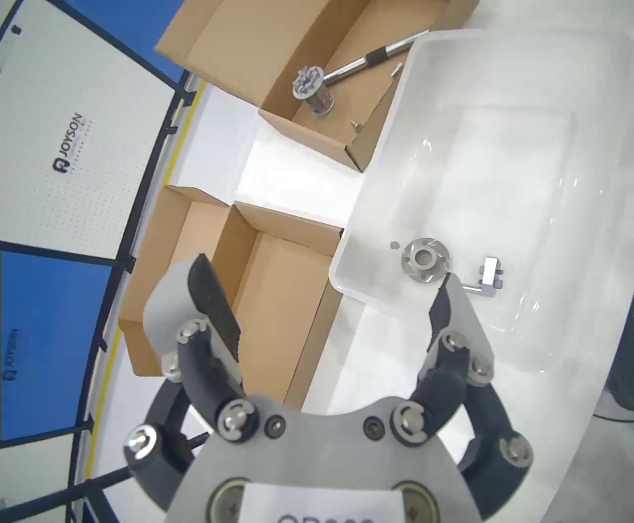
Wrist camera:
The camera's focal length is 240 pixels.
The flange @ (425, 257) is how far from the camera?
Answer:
That's 0.283 m.
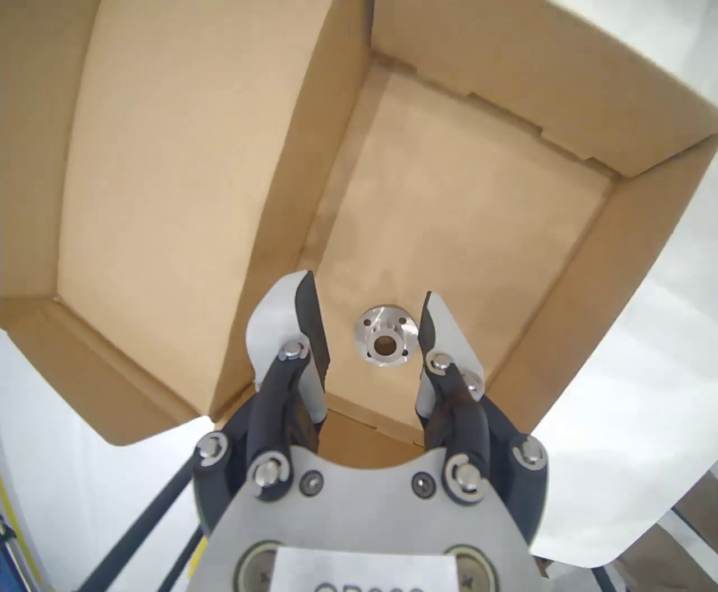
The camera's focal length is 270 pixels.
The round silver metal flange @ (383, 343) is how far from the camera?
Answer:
That's 0.229 m.
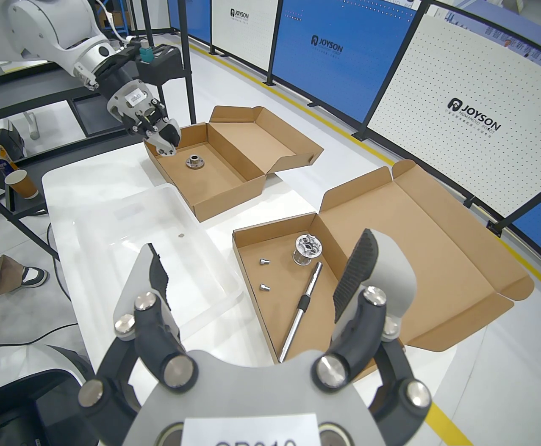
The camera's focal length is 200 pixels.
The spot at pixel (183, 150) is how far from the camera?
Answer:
That's 0.643 m.
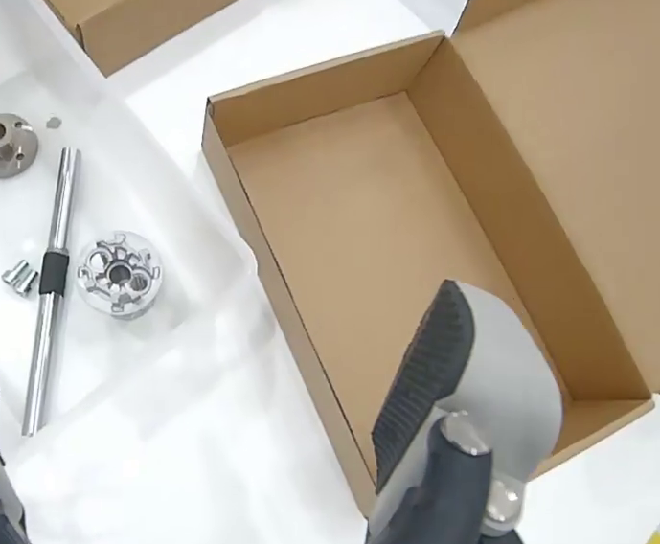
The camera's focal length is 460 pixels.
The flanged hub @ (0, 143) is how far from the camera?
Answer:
That's 0.305 m.
